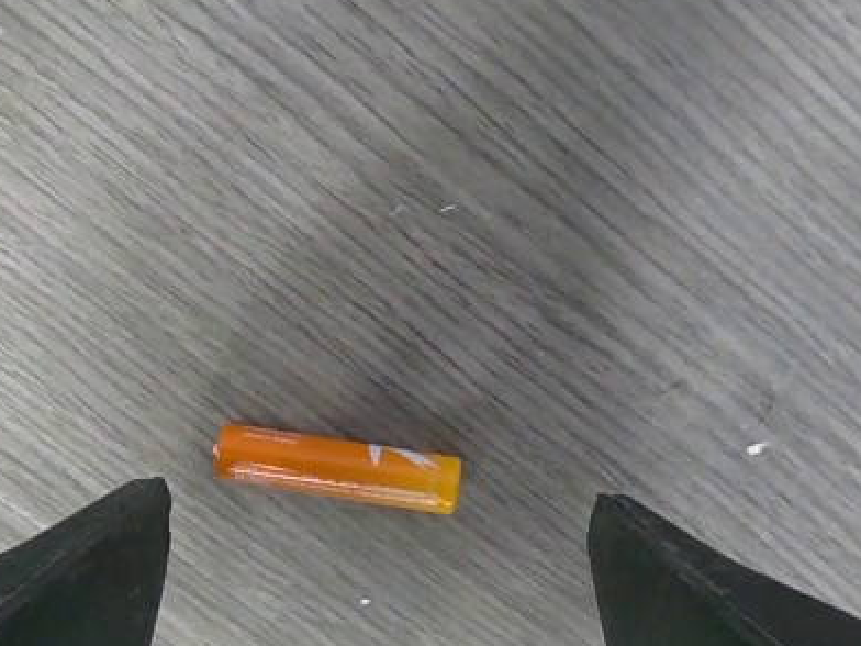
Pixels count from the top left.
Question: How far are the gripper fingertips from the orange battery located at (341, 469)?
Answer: The gap is 10 mm.

